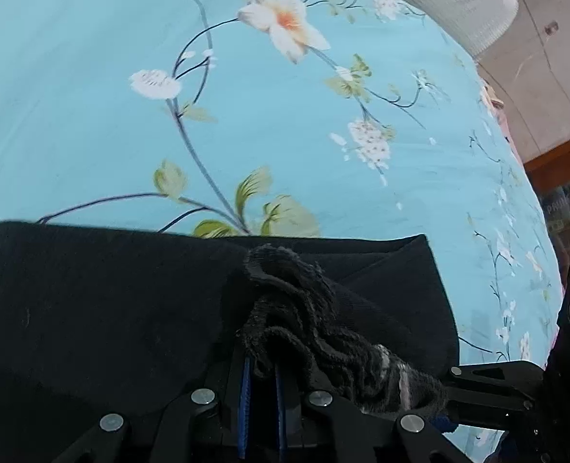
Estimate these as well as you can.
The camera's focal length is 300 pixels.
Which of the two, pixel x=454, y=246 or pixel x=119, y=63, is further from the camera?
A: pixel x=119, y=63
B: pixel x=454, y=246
B
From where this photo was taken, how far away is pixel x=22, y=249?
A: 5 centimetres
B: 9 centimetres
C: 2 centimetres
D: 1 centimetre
B
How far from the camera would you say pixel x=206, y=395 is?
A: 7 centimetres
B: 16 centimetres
A
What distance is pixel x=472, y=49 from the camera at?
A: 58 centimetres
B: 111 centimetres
A
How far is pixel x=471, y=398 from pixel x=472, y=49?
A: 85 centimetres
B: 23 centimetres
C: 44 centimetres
A
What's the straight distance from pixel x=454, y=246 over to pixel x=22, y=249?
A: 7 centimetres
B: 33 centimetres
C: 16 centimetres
B
